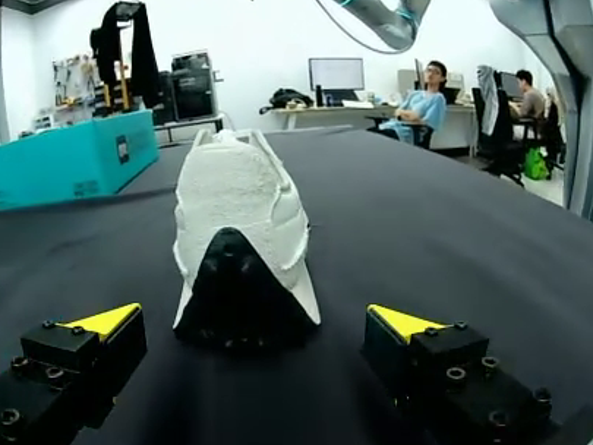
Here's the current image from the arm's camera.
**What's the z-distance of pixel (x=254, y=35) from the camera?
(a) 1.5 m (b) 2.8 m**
b

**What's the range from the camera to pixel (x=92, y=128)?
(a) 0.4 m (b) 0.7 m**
a

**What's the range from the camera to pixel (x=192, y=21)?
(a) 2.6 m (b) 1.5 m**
a

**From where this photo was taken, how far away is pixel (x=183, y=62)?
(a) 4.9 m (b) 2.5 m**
b

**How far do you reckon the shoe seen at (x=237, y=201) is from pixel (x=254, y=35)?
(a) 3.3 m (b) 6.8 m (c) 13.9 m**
a

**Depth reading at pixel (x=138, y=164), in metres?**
0.6 m

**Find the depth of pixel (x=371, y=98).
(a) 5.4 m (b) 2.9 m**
b

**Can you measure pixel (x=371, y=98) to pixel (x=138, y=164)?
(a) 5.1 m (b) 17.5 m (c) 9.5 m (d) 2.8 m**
d

